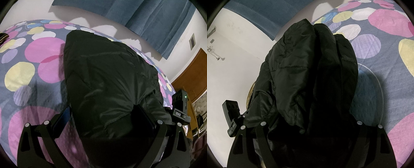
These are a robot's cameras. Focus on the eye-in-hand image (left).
### Say how far the spot at pixel (108,133) is from the spot at pixel (132,20). Use metres. No need to be exact. Just the number.
0.74

### Which object has the greater depth, the spot at pixel (45,45) or the spot at pixel (168,75)?
spot at pixel (168,75)

### Give me the direct distance from the spot at pixel (74,75) to the spot at pixel (168,75). Use metres. No need to be exact. Just the number.
2.09

### Distance of the spot at pixel (132,20) from the lens, in metres? No need to be exact. Just the number.
0.47

### Which one is farther, camera-wise: the spot at pixel (63,80) or the spot at pixel (108,133)?
spot at pixel (63,80)

